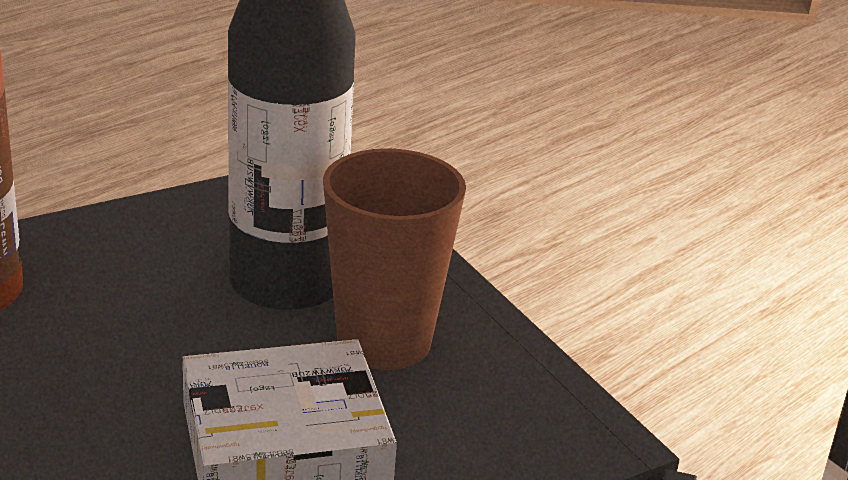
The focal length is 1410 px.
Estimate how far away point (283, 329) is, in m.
0.696
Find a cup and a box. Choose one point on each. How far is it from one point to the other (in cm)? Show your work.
Cup: at (389, 250), depth ≈ 62.8 cm
Box: at (287, 414), depth ≈ 59.6 cm
Offset in the image plane ≈ 8.1 cm
Depth offset = 62.8 − 59.6 = 3.2 cm
Distance = √(offset in the image plane² + depth offset²) = √(8.1² + 3.2²) = 8.7 cm
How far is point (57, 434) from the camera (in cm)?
61.7
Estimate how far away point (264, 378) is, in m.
0.616
